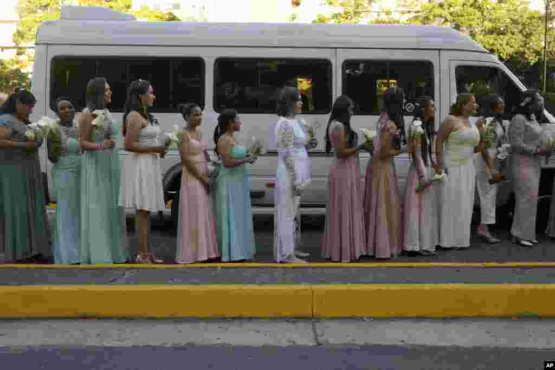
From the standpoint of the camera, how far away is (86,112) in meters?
7.26

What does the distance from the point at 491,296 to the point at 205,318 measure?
242 centimetres

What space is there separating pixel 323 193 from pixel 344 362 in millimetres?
5301

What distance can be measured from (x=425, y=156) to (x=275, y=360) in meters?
4.12

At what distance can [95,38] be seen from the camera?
9.56 meters

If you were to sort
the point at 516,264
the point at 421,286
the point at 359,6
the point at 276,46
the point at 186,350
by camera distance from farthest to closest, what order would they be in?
1. the point at 359,6
2. the point at 276,46
3. the point at 516,264
4. the point at 421,286
5. the point at 186,350

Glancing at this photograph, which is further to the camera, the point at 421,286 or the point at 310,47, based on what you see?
the point at 310,47

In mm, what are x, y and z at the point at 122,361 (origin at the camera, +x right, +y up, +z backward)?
(-1058, -1208, -4816)

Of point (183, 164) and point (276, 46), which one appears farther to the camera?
point (276, 46)

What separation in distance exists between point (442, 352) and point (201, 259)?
3.19 meters

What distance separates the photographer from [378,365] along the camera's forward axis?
4754 millimetres

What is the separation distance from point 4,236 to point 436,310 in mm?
4639

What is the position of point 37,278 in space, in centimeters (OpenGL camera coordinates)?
(-219, -86, -644)

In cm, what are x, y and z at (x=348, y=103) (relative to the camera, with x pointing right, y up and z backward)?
(76, 88, -759)

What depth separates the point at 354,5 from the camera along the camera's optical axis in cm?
3359

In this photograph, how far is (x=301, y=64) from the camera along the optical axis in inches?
380

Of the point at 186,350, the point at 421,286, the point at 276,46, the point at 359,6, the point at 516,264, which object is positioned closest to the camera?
the point at 186,350

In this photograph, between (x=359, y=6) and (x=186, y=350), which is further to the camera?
(x=359, y=6)

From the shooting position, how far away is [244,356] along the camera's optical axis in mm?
4957

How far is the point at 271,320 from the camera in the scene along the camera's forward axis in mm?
5902

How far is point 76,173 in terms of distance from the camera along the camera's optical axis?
7508 millimetres

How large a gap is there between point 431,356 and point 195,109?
3801 mm

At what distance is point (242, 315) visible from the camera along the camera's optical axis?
19.5ft
